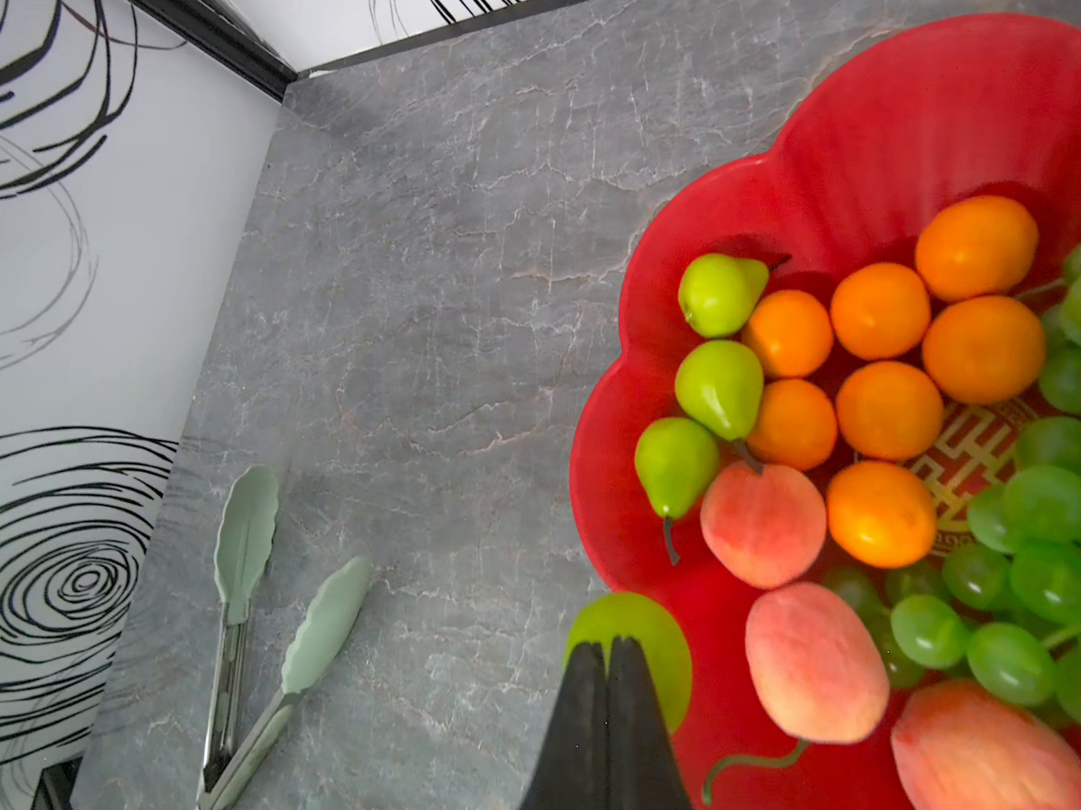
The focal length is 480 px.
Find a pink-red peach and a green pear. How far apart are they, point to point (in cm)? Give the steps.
Pink-red peach: pixel (763, 517), depth: about 15.6 cm
Green pear: pixel (721, 282), depth: about 17.4 cm
Gap across the image: about 7.6 cm
Depth gap = 17.4 - 15.6 = 1.8 cm
Straight-line distance = sqrt(gap across the image^2 + depth gap^2) = sqrt(7.6^2 + 1.8^2) = 7.8 cm
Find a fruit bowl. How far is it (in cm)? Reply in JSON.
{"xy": [1034, 110], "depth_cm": 14.6}
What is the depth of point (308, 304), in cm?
41.2
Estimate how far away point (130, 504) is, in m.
0.519
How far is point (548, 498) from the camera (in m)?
0.256
